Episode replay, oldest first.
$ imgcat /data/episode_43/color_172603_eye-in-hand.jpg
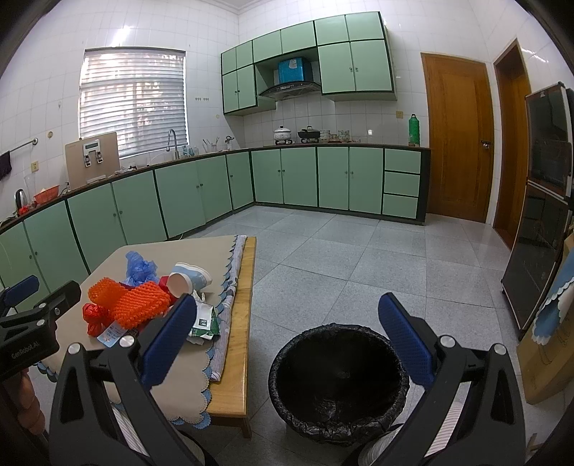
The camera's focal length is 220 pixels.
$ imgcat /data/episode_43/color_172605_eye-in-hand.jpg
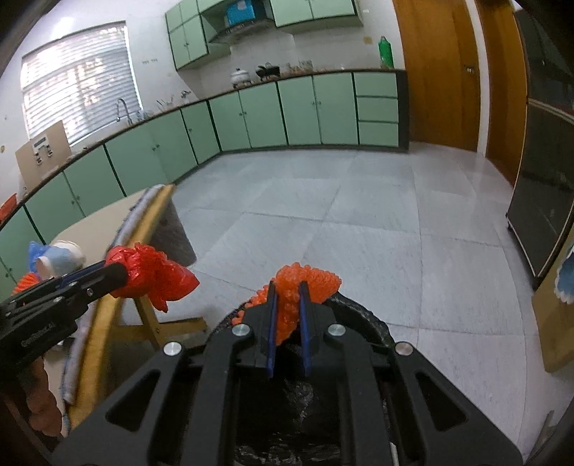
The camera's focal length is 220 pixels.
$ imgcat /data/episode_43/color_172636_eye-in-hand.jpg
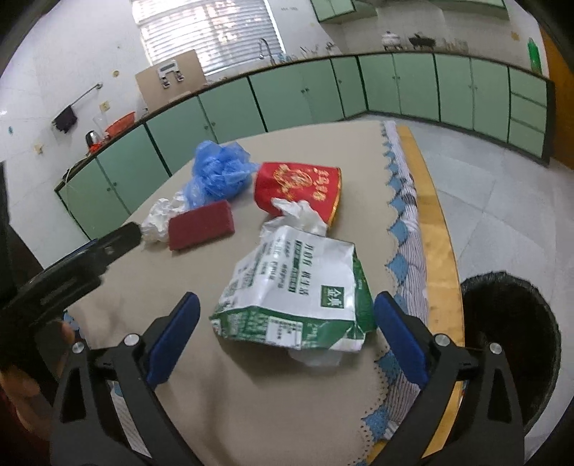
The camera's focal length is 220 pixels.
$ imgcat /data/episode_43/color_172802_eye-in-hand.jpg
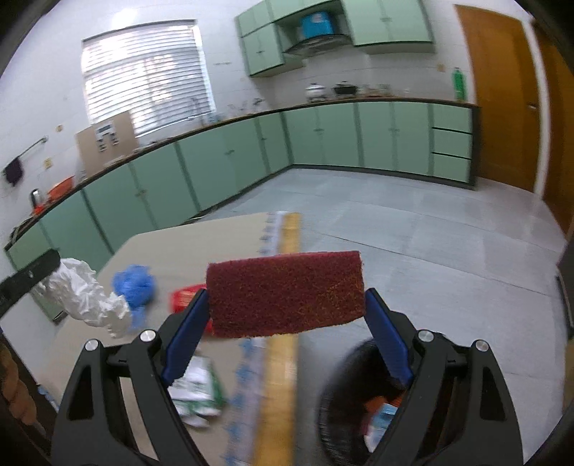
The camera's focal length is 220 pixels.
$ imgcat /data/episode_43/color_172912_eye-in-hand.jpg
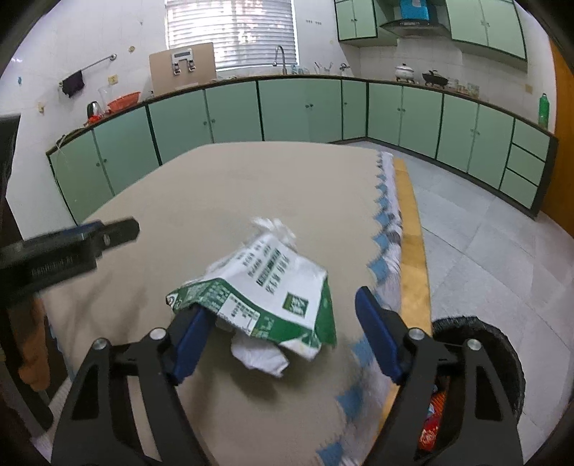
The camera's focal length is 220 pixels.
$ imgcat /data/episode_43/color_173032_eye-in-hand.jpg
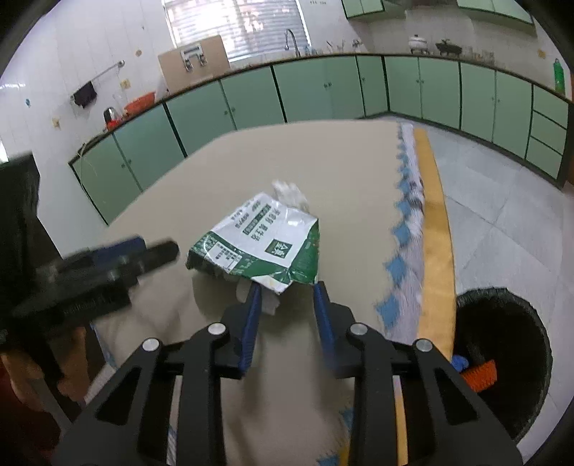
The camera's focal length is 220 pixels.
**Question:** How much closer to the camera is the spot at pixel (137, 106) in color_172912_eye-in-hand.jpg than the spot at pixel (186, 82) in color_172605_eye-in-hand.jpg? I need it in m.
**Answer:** 1.2

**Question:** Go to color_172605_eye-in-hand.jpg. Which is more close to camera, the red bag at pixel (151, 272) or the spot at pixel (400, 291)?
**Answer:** red bag at pixel (151, 272)

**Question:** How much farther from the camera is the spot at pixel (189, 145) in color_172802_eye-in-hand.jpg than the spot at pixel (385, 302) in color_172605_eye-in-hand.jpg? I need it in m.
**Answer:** 0.9

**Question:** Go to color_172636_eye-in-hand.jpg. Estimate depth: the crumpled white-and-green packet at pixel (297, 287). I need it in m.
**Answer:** 0.1

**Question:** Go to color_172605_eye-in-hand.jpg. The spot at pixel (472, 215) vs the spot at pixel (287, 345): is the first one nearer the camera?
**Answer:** No.

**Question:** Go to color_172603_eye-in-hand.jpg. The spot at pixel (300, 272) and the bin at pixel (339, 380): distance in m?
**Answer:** 0.8

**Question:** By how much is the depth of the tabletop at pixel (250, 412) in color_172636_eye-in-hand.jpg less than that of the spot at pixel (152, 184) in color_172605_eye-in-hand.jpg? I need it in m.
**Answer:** 1.6

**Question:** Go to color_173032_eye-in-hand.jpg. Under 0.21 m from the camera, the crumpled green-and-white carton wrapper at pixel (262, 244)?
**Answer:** Yes.

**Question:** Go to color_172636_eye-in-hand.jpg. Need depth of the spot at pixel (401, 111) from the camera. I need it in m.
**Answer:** 1.8

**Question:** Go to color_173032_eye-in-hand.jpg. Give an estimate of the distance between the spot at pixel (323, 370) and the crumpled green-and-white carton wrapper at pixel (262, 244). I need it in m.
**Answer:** 0.1

